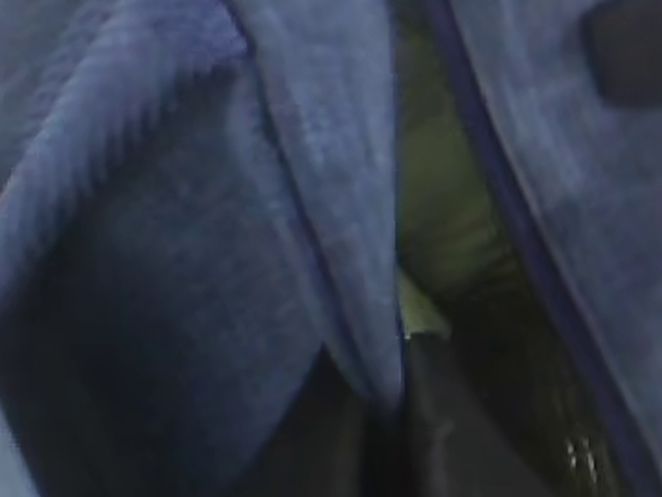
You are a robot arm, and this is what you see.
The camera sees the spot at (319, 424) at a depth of 9.4cm.
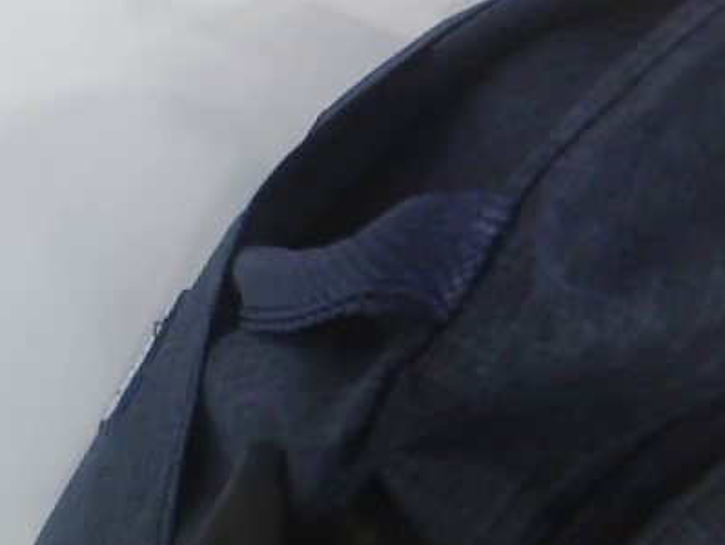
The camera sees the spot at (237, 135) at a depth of 30.0cm.
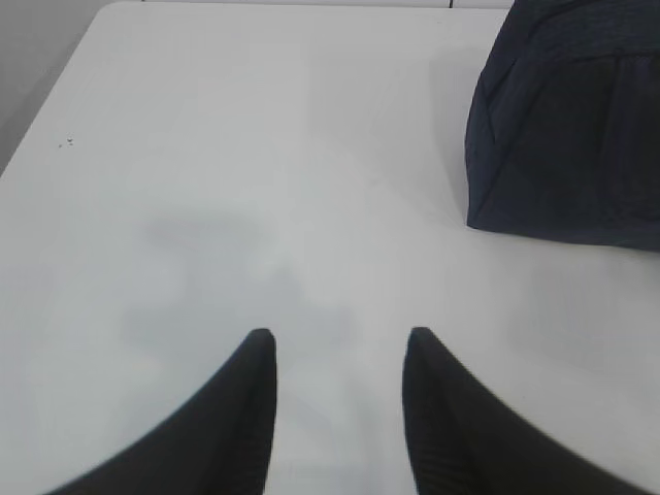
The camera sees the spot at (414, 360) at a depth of 10.5cm.
